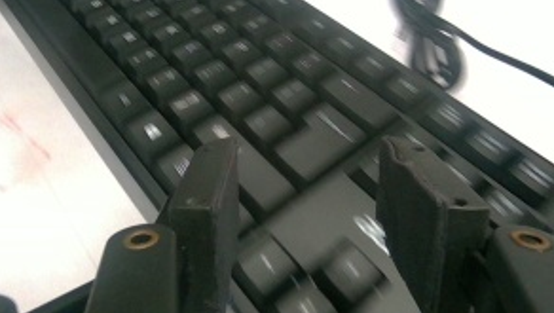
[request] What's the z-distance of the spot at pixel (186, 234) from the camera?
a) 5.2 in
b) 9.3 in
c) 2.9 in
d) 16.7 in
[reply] c)
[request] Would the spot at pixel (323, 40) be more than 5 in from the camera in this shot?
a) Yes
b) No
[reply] a)
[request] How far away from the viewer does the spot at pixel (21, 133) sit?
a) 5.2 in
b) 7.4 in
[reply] b)
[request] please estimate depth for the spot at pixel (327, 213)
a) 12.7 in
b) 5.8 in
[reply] b)
